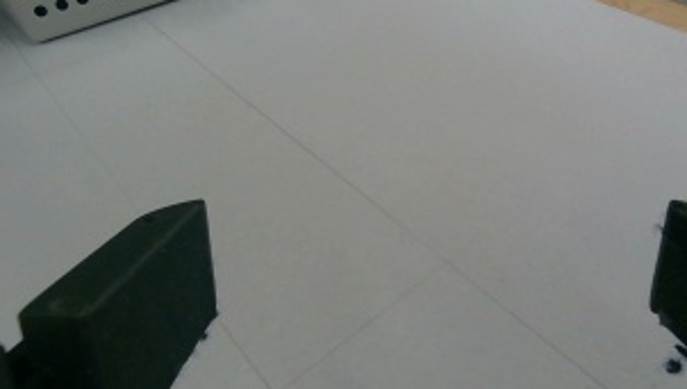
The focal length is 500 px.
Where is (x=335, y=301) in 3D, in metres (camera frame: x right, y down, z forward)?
(-0.003, 0.047, 0.217)

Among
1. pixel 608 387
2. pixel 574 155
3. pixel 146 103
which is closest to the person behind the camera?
pixel 608 387

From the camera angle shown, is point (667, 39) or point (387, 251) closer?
point (387, 251)

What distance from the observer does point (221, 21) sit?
407 mm

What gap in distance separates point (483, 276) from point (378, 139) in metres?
0.109

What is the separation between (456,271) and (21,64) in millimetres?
342

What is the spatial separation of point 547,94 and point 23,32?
396 mm

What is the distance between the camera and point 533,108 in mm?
304

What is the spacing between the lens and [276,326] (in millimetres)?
211

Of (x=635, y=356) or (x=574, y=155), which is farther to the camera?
(x=574, y=155)

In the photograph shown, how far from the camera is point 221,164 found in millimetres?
284

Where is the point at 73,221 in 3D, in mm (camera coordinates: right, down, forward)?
(-135, 14, 261)

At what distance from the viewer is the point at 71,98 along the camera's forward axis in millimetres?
338

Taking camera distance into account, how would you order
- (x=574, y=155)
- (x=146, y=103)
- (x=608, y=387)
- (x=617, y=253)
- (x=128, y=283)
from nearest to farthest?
(x=128, y=283) < (x=608, y=387) < (x=617, y=253) < (x=574, y=155) < (x=146, y=103)

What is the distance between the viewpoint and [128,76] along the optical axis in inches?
13.95

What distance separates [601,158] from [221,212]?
0.210 metres

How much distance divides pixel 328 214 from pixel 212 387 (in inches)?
3.82

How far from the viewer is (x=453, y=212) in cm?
24.8

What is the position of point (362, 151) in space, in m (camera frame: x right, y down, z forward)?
(0.012, -0.025, 0.285)

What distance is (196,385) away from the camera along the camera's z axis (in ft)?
0.640

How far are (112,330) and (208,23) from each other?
37.8cm

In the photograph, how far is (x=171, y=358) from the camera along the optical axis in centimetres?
8.0

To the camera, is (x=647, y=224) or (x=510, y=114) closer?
(x=647, y=224)
